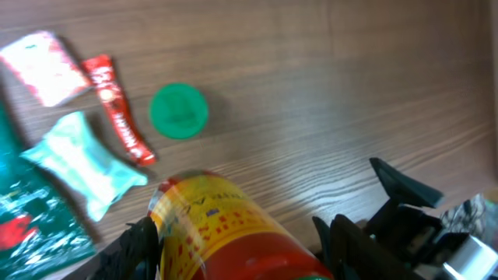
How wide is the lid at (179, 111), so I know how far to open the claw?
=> 65 mm
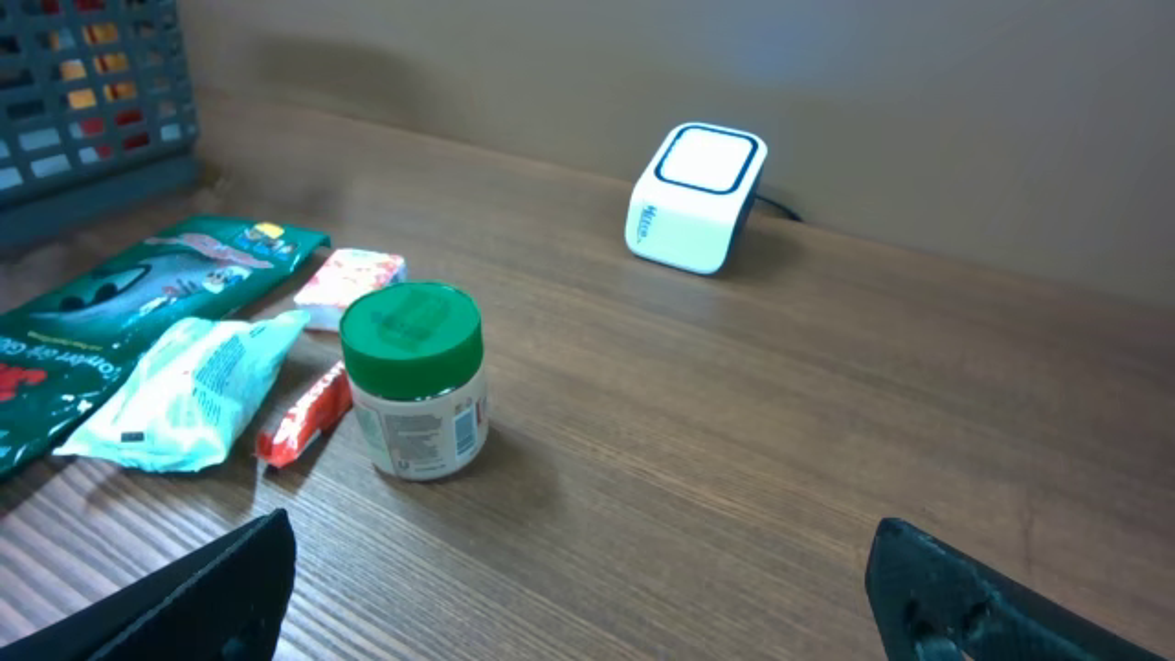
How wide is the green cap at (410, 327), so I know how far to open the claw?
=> 60 mm
